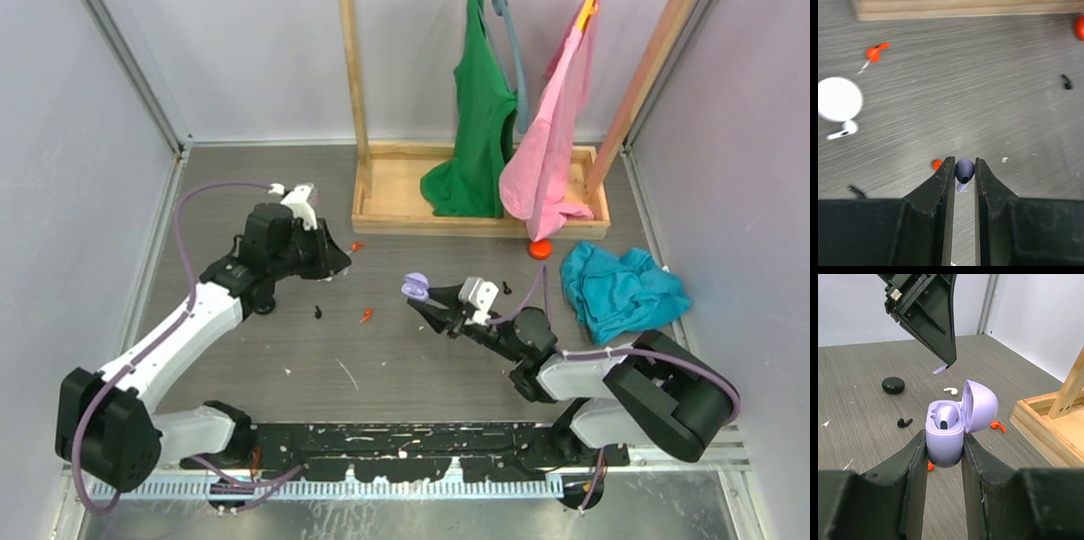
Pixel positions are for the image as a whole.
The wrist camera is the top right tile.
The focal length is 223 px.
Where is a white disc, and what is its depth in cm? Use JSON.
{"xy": [835, 98], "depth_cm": 23.8}
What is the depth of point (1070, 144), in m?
0.433
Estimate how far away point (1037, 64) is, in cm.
39.6
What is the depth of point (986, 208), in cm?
6.7
